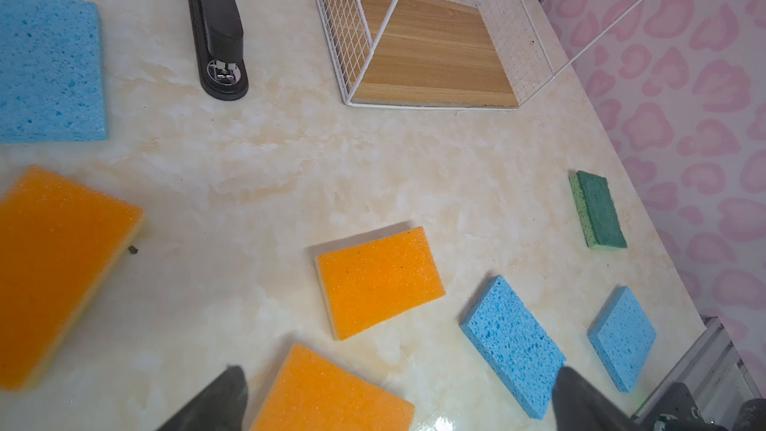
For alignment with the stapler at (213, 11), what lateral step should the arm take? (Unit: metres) left: 0.150 metres
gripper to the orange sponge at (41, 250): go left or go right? left
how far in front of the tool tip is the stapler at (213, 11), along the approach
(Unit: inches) 9.6 inches
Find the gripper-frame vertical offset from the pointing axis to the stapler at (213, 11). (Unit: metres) up: 0.104 metres
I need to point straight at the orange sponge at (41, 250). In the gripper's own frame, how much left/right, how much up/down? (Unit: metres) left: 0.223 metres / down: 0.026 metres
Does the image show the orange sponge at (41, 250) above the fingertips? yes
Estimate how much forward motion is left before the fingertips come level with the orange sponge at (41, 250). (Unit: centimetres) 10.8 centimetres
